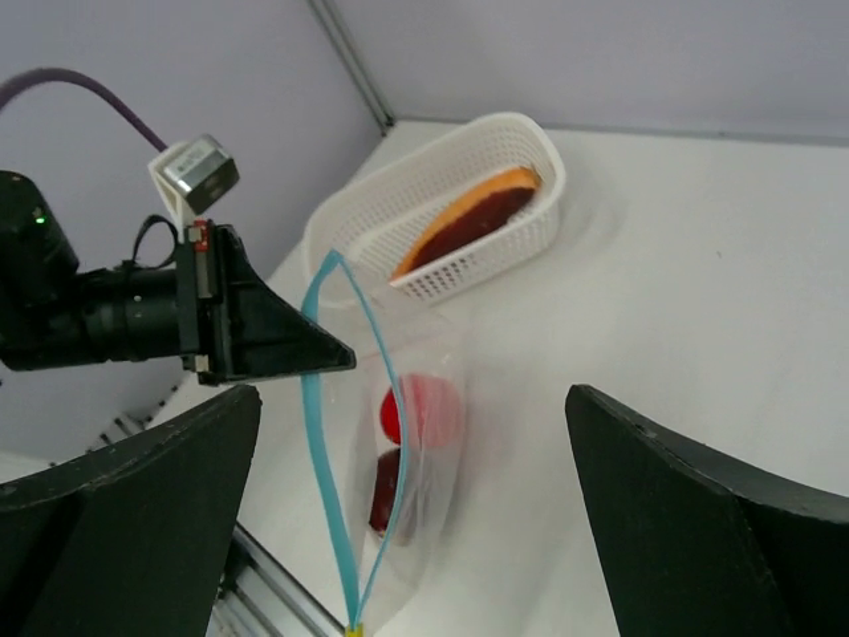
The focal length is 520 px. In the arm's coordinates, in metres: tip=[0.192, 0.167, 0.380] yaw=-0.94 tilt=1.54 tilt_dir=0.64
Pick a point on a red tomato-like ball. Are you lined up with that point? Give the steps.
Red tomato-like ball: pixel (431, 398)
Going straight down, the gripper lands at: (593, 607)
Gap right in the image ≈ -0.121 m
Gap up in the image ≈ 0.197 m
Image right, in the arm's axes = (cos(yaw), sin(yaw)) = (cos(-0.94), sin(-0.94)) = (0.590, -0.808)
Image up, in the arm's axes = (-sin(yaw), cos(yaw)) = (0.808, 0.590)
Move = gap right × image right + gap up × image up = -0.121 × (0.590, -0.808) + 0.197 × (0.808, 0.590) = (0.088, 0.214) m
Goal = tip + move = (0.192, 0.167) + (0.088, 0.214) = (0.280, 0.381) m
Length of the move = √(0.088² + 0.214²) = 0.231 m
Lined up (within 0.02 m)? 0.231 ≥ 0.02, so no
